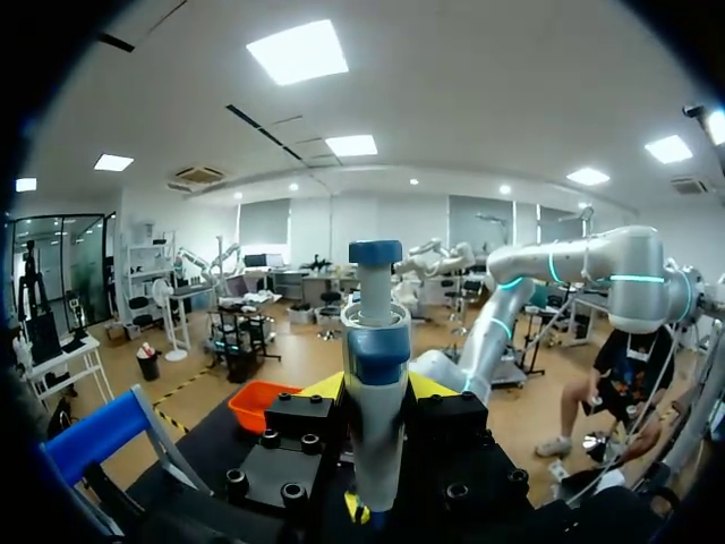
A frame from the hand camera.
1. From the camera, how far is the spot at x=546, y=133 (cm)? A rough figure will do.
Roughly 172 centimetres.
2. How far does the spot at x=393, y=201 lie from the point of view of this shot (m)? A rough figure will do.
I'd say 4.99 metres.
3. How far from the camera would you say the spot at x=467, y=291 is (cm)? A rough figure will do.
It's 370 centimetres away.
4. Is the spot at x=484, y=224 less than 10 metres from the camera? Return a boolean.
True
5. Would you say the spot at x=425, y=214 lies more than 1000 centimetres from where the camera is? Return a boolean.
False
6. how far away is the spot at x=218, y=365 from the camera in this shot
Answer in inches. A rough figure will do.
85 inches, roughly.
